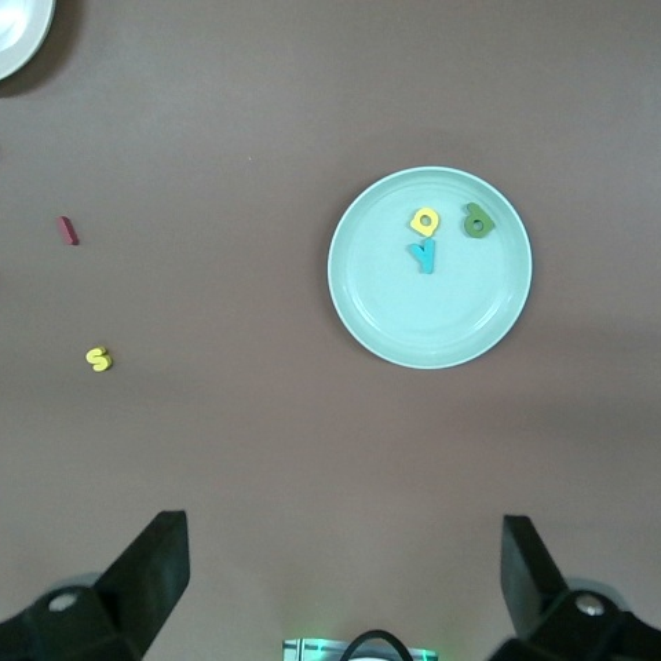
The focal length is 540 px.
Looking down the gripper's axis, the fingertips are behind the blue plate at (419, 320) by 0.40 m.
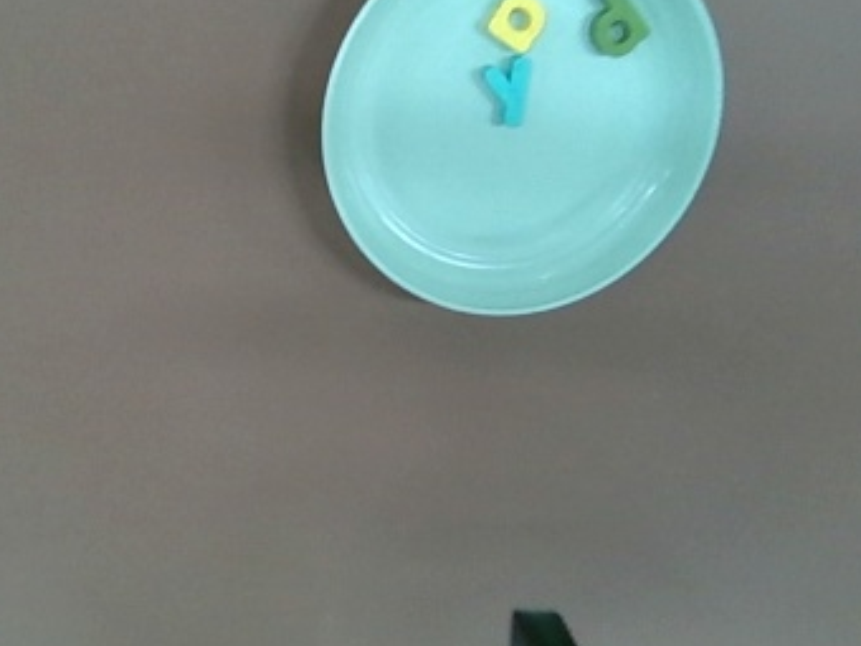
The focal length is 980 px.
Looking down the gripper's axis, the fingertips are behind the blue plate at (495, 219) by 0.35 m.
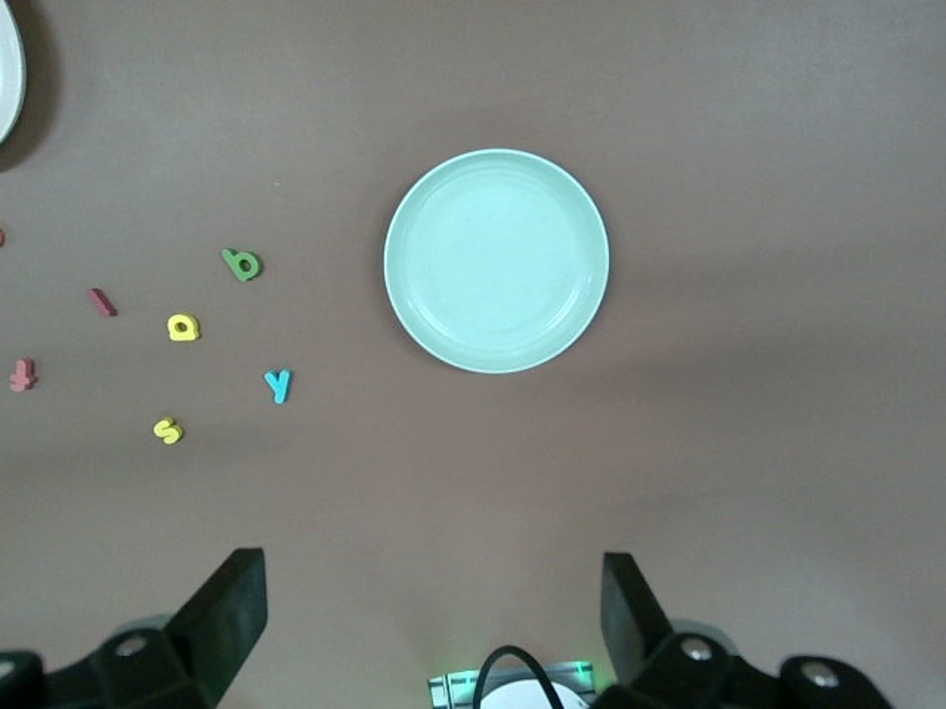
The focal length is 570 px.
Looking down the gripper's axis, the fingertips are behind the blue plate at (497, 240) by 0.37 m.
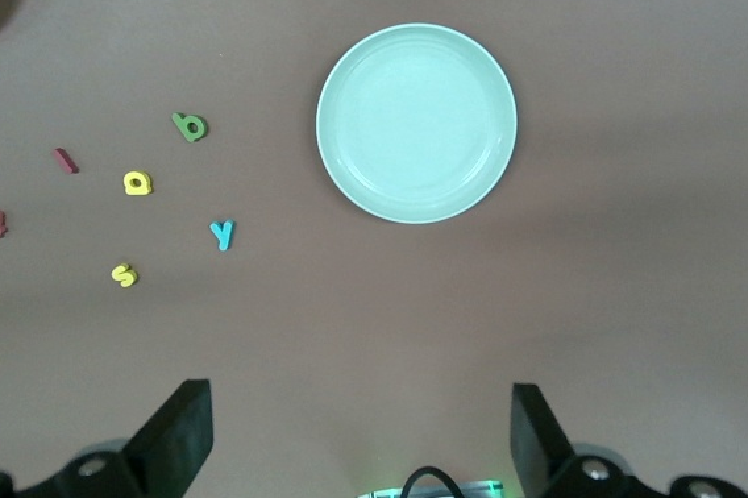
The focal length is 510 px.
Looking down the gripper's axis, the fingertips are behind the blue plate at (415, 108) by 0.37 m.
